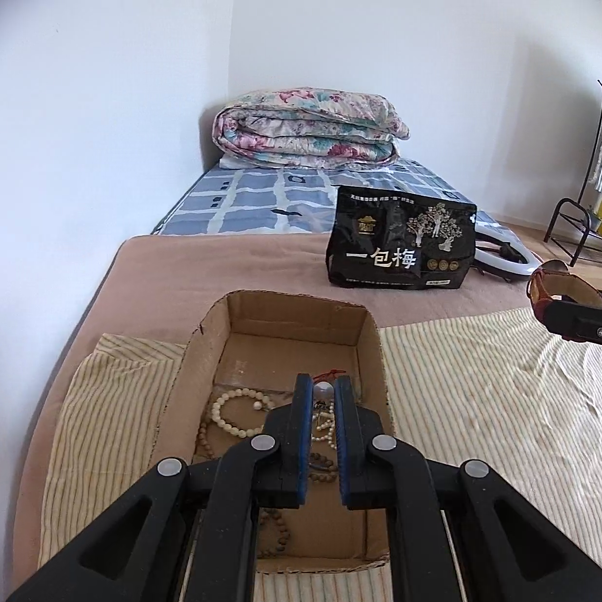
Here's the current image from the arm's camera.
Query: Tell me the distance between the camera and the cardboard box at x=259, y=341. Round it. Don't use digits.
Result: Thirty-four centimetres
